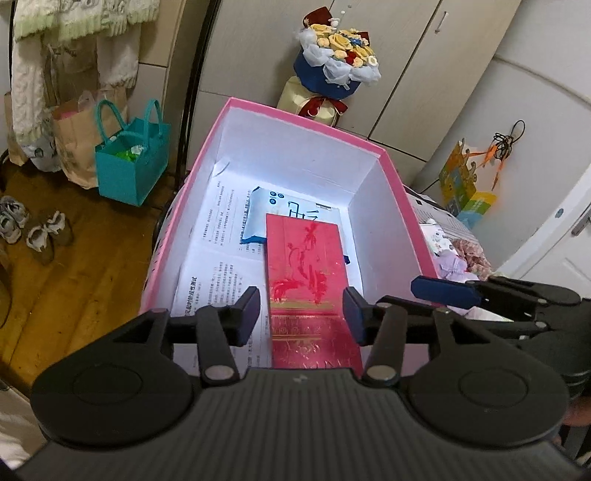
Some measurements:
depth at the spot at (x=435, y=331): 79 mm.
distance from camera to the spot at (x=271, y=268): 272 mm.
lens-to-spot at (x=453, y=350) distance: 62 mm.
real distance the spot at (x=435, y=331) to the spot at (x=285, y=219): 245 mm.
